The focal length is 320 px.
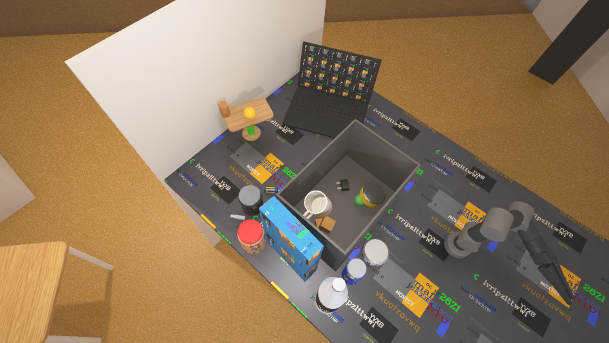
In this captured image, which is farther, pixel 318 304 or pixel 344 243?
pixel 344 243

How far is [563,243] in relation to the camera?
1120 millimetres

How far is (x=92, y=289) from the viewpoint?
1.828 meters

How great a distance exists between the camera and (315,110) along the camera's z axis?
135.2cm

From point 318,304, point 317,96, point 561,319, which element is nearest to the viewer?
point 318,304

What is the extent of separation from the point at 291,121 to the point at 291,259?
1.950 feet

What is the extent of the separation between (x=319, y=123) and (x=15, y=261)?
149.2cm

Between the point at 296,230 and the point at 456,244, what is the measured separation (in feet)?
1.916

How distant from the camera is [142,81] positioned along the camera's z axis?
862 mm

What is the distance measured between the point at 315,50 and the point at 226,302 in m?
1.423

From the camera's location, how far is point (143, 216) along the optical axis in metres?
2.043

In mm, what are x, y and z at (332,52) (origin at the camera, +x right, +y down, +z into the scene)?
(112, -474, 1275)

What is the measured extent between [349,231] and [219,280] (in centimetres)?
108.6

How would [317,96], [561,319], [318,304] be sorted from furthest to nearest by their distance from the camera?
1. [317,96]
2. [561,319]
3. [318,304]

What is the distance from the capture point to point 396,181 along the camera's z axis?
114.1 cm

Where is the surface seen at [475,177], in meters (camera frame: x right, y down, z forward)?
(0.659, 0.022, 1.237)

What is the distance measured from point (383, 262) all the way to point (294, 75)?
2.933 ft

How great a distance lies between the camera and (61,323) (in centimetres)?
174.0

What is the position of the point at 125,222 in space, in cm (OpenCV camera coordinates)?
(-112.9, 31.9, 202.3)

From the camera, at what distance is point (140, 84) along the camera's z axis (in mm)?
862

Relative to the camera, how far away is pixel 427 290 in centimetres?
103.2

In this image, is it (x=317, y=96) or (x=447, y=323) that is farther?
(x=317, y=96)

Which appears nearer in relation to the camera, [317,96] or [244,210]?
[244,210]
